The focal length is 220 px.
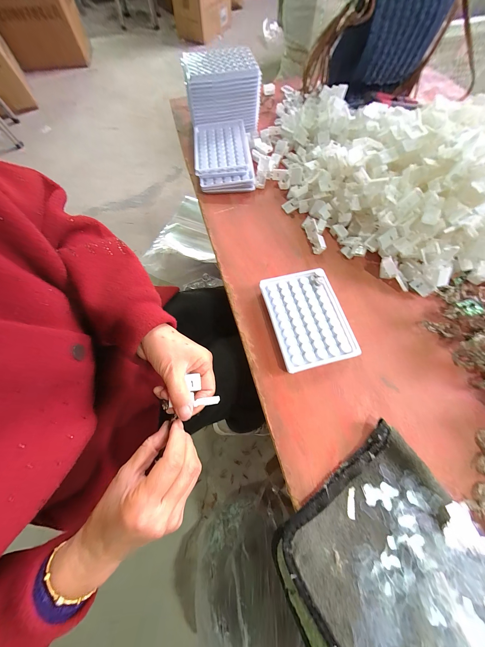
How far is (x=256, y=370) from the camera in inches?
10.69

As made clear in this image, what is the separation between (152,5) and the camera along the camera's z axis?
1.465 metres

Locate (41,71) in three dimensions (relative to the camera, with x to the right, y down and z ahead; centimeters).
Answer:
(-120.0, -150.6, 129.7)

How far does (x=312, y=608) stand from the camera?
0.188m

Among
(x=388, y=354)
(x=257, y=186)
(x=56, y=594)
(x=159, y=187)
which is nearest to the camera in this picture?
(x=56, y=594)

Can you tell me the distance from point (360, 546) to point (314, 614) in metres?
0.066

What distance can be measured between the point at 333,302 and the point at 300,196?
208 mm

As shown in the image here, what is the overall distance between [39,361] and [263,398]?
0.746ft

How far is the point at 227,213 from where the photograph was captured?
372 millimetres

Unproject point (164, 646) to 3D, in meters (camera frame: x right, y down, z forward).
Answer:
(-0.196, 0.812, 0.546)

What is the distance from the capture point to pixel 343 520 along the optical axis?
21.2 centimetres

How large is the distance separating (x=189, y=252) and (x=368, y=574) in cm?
79.1

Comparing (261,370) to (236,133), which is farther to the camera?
(236,133)

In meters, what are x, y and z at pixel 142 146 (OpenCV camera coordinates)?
(-0.573, -1.010, 1.239)

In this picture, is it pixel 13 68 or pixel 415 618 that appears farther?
pixel 13 68

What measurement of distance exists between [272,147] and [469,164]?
30.8 centimetres

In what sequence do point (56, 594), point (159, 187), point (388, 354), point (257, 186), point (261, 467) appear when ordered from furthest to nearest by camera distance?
1. point (159, 187)
2. point (261, 467)
3. point (257, 186)
4. point (388, 354)
5. point (56, 594)

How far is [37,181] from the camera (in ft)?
0.836

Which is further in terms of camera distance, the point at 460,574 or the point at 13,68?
the point at 13,68

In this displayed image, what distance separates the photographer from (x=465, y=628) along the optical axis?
0.177 metres

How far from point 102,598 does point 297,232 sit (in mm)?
984

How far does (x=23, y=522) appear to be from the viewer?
0.172m

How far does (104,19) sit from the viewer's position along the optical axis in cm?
156.3
